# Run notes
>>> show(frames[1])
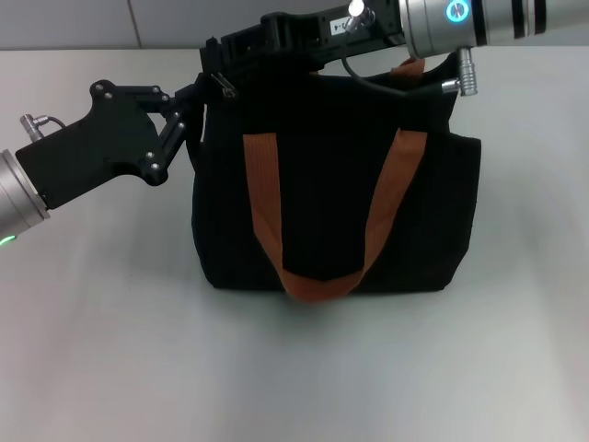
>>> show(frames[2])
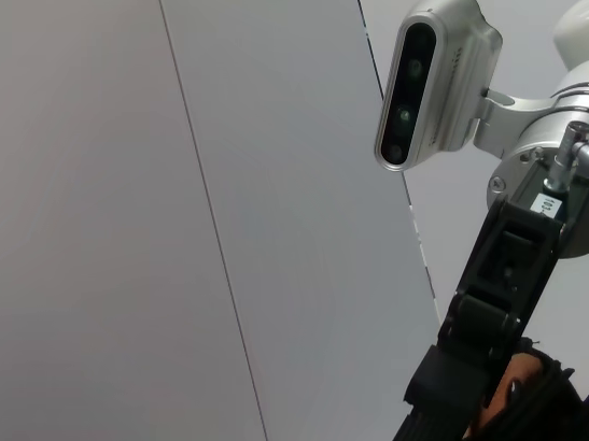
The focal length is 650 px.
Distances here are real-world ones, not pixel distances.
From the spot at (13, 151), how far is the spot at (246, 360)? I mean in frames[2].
26.2 centimeters
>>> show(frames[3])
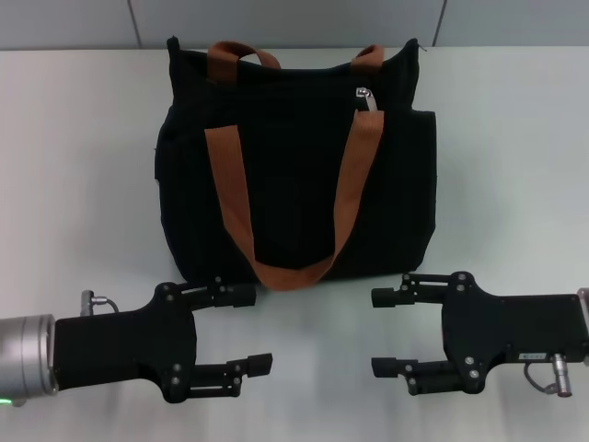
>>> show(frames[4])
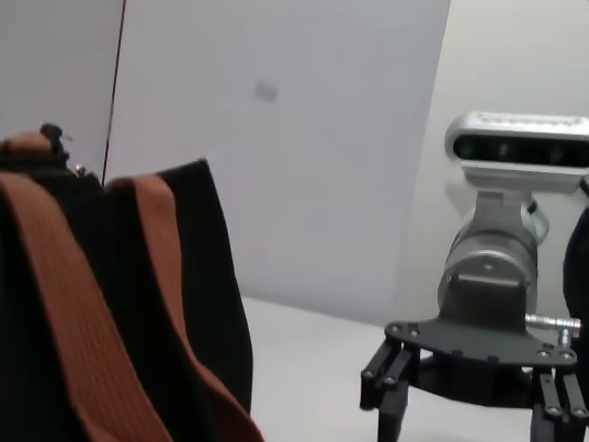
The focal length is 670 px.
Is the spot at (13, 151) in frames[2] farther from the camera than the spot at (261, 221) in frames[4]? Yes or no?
no
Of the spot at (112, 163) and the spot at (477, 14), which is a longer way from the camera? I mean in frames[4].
the spot at (477, 14)
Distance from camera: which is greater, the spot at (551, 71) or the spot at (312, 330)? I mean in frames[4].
the spot at (551, 71)
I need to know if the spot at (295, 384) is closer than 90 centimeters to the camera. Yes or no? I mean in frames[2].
yes
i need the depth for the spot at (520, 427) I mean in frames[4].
59.9 centimeters
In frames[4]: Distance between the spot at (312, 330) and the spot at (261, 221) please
17.0 centimeters
